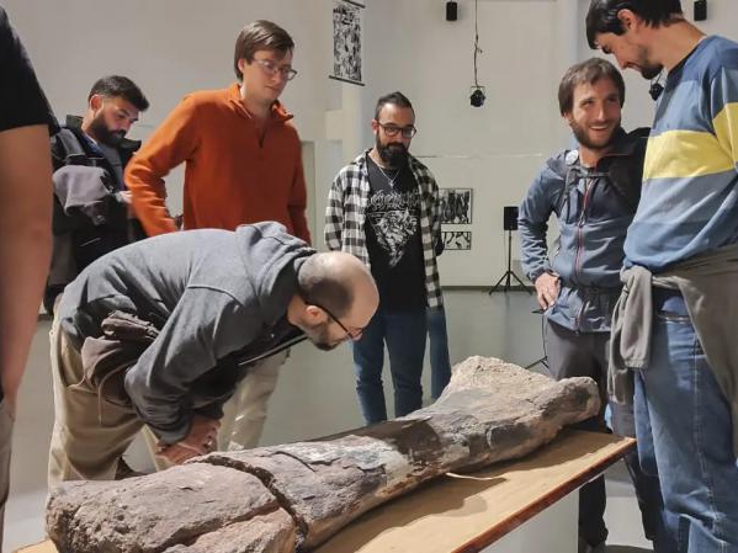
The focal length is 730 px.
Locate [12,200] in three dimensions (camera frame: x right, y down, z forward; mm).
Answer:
(-460, -99, 971)

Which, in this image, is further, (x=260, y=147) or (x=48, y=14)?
(x=48, y=14)

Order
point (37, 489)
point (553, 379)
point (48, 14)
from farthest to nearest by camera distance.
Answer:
point (48, 14), point (37, 489), point (553, 379)

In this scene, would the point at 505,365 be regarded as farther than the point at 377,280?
No

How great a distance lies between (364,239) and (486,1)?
7.10 metres

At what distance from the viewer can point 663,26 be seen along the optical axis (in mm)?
1726

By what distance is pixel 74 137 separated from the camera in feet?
9.40

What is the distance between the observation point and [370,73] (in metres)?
9.09

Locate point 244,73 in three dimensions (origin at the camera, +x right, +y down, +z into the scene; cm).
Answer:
(-42, -69, 248)

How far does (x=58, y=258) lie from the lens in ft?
8.94

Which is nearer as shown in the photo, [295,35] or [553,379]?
[553,379]

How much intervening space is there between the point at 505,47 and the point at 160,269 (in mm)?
8101

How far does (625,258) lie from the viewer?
2002 millimetres

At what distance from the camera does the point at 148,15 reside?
709 cm

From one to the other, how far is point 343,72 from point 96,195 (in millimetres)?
5205

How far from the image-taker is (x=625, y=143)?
222cm

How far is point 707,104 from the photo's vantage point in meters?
1.61

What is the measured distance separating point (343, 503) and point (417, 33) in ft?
28.3

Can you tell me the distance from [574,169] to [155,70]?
582 cm

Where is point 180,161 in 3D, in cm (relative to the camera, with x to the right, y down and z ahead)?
(-62, -38, 245)

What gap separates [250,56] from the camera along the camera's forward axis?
7.99ft

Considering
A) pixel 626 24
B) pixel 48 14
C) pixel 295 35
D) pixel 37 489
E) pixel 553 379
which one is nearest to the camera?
pixel 626 24

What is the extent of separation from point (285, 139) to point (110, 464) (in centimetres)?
123
